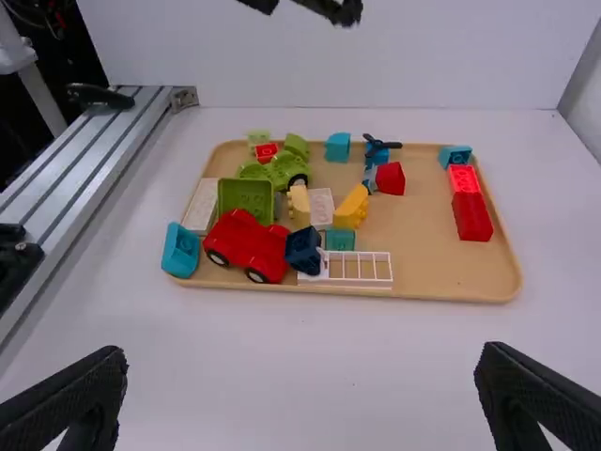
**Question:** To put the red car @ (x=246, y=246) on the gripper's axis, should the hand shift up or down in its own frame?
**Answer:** To aim directly at the red car @ (x=246, y=246), the end effector must shift, in its own frame, down.

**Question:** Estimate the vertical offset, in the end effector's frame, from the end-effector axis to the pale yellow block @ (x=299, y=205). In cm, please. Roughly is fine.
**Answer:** The gripper's vertical error to the pale yellow block @ (x=299, y=205), expressed in its own frame, is 9 centimetres down.

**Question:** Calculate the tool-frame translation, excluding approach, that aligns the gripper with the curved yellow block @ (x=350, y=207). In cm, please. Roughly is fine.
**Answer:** It's 5 centimetres right and 9 centimetres down in the gripper's frame.

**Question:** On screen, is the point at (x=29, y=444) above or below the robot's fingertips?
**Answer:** The point at (x=29, y=444) appears below the robot's fingertips in the frame.

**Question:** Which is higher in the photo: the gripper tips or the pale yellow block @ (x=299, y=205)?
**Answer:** In the photo, the pale yellow block @ (x=299, y=205) appears higher than the gripper tips.

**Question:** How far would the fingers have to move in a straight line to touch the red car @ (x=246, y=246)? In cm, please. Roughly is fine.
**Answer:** My estimate: 29 centimetres.

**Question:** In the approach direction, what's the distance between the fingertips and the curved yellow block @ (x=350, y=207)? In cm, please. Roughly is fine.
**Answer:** 32 centimetres from the fingertips.

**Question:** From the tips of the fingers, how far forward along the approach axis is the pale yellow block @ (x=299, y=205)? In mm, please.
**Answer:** I'd say 326 millimetres.

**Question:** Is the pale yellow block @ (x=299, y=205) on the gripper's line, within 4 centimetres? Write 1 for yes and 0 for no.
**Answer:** 0

